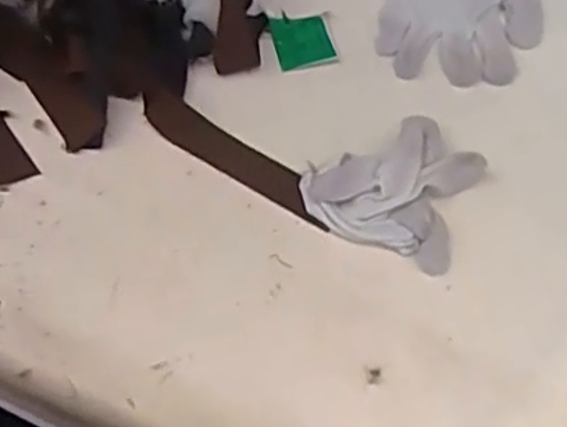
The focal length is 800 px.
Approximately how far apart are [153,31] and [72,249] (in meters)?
0.197

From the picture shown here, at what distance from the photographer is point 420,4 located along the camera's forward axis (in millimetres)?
624

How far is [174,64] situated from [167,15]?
4.0 cm

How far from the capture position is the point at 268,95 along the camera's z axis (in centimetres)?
59.6

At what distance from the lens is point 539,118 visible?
0.565 metres

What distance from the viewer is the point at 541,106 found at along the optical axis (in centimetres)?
57.4

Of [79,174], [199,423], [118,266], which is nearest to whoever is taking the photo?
[199,423]

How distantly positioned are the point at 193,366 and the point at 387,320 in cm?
11.3

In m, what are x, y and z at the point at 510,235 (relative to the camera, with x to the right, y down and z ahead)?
(0.143, 0.014, 0.500)

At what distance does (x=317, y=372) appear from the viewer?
0.454 metres

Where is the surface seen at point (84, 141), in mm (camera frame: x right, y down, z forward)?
(-140, -52, 576)

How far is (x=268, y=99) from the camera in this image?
592mm

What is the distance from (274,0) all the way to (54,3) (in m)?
0.178

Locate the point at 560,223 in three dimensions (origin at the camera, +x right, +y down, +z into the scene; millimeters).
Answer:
(176, 6, 502)

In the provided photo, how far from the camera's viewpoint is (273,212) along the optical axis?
0.527m

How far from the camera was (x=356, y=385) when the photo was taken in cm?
44.9

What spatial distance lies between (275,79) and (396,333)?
23.2cm

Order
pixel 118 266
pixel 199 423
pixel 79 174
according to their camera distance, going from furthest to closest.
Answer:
1. pixel 79 174
2. pixel 118 266
3. pixel 199 423

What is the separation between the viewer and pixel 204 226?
52.4 centimetres

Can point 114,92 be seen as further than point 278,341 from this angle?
Yes

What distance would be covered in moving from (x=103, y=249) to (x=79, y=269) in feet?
0.063

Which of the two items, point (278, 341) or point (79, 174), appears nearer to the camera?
point (278, 341)

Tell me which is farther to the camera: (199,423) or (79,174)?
(79,174)
